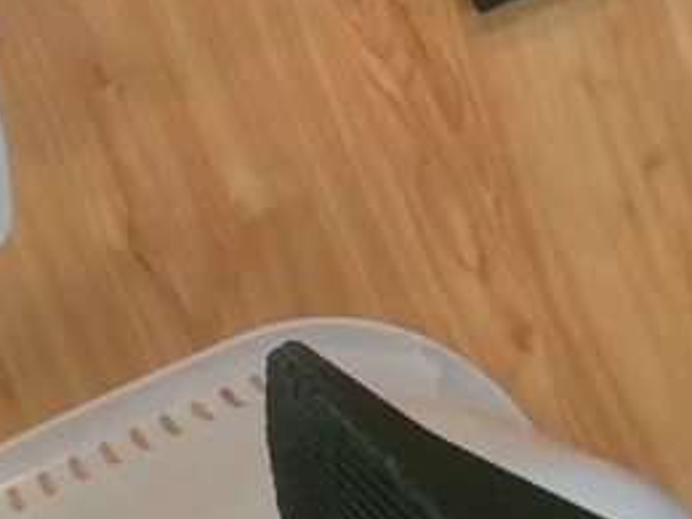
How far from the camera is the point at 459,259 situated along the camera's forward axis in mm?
445

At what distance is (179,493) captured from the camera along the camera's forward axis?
1.143 ft

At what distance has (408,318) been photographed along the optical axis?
1.434 ft

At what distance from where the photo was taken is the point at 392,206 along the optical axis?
0.43 m

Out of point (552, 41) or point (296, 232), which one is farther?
point (552, 41)

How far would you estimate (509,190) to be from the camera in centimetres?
45.2

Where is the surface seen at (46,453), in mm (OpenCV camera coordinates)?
(-102, 67, 386)

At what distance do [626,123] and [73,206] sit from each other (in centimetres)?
21.1

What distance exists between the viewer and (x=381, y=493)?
10.6 cm

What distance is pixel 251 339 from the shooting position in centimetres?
41.3

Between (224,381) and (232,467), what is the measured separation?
5.6 centimetres

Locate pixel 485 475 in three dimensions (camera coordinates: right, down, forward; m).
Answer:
(0.011, 0.019, 0.108)

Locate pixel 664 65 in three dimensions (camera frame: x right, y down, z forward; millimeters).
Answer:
(114, -74, 474)

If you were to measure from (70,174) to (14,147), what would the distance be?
22 mm

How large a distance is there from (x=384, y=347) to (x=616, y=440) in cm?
9.9

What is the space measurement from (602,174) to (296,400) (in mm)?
346

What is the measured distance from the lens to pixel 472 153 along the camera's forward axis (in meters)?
0.45

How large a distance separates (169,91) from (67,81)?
37mm

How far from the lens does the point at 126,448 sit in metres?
0.39
